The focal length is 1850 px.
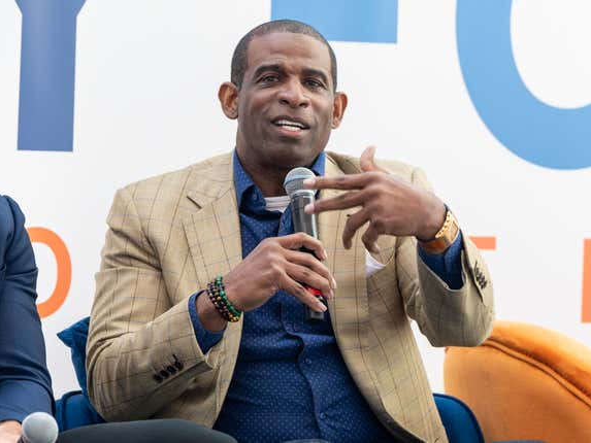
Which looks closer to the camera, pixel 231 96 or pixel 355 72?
pixel 231 96

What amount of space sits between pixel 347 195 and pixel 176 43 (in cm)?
235

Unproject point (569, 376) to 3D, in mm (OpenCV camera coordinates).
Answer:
(754, 427, 5085)

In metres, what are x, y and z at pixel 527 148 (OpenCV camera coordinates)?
(0.83, -0.26, 6.61)

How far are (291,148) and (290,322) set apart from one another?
0.48 m

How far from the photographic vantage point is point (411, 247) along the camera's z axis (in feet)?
15.9

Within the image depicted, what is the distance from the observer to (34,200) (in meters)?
6.08

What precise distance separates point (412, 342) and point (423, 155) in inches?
64.8

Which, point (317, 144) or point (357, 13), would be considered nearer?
point (317, 144)

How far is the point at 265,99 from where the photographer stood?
493 cm

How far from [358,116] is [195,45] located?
2.03ft

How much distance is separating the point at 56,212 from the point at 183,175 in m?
1.08

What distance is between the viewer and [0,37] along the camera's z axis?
19.9 feet

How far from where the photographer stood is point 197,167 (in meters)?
5.20

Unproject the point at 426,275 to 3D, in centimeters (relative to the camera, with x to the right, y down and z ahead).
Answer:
(31, 13, 434)

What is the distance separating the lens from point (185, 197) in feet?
16.4

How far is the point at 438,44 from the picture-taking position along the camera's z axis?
21.3 ft

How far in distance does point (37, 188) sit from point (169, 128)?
50cm

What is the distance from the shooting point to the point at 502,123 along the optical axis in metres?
6.60

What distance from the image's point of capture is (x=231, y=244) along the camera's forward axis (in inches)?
188

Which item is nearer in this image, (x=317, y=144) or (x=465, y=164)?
(x=317, y=144)
